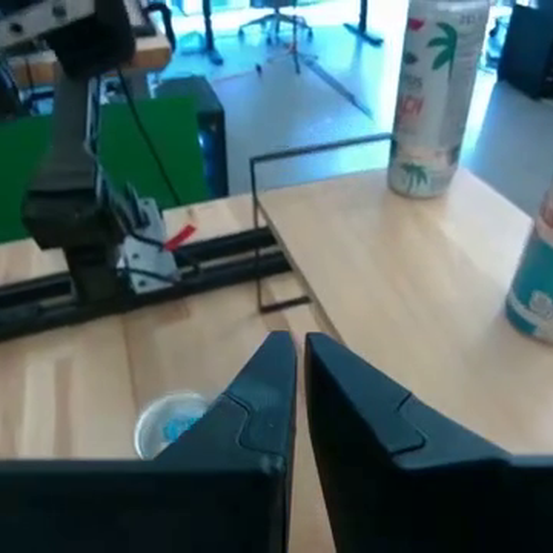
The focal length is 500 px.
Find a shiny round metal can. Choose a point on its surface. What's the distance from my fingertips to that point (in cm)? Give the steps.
Where the fingertips would meet: at (310, 356), depth ≈ 10.9 cm
Shiny round metal can: at (169, 415), depth ≈ 28.3 cm
Ahead = object depth - fingertip depth = 28.3 - 10.9 = 17.4 cm
Right of the fingertips ≈ -6.3 cm
Down from the fingertips ≈ 6.3 cm
Total distance = √(ahead² + right² + down²) = √(17.4² + (-6.3)² + 6.3²) = 19.5 cm
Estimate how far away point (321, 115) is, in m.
2.973
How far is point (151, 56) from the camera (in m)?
1.369
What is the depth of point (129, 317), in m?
0.541
